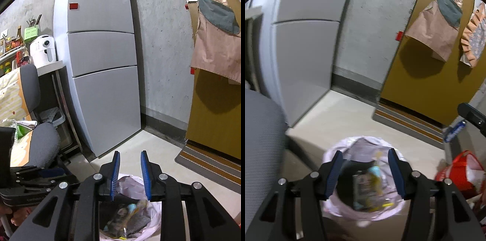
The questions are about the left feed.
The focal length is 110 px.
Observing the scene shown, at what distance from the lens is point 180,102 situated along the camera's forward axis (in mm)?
752

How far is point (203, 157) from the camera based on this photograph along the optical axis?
651 mm

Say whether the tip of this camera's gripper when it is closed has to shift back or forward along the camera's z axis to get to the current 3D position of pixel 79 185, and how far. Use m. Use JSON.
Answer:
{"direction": "back", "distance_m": 0.057}

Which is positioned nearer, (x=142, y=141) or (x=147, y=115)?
(x=142, y=141)

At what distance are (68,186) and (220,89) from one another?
28.64 inches

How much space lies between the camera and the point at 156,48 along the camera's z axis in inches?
27.68

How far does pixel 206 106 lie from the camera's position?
1.800ft

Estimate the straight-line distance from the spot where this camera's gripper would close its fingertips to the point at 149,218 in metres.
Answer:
0.37

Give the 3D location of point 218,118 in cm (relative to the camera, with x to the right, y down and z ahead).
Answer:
(59.0, -2.5, 50.3)

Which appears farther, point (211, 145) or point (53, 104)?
point (53, 104)

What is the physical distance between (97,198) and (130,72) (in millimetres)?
831

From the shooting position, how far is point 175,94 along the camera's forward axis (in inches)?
29.86

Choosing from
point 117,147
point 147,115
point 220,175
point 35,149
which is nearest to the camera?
point 35,149

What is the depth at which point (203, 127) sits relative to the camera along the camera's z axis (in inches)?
24.14

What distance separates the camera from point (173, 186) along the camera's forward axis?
0.06m

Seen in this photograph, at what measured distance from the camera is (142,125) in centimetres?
112.7

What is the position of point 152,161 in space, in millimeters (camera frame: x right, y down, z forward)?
(226, 289, 753)

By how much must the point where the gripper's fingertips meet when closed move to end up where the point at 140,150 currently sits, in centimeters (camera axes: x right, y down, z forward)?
(14.8, 19.5, 73.6)

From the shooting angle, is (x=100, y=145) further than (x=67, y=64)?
Yes

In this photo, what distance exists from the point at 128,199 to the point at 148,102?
814 millimetres

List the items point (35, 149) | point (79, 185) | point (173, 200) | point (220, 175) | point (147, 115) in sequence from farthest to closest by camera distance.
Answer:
point (147, 115) > point (220, 175) > point (35, 149) > point (79, 185) > point (173, 200)

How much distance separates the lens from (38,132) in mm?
378

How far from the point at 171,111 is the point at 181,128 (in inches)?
6.46

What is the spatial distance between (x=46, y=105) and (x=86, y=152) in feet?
1.97

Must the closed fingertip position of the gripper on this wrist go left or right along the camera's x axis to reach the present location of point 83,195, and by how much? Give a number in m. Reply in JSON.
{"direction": "left", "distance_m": 0.036}

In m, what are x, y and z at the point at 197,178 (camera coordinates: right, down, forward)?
(0.492, 0.370, 0.541)

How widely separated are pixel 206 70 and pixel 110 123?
2.237ft
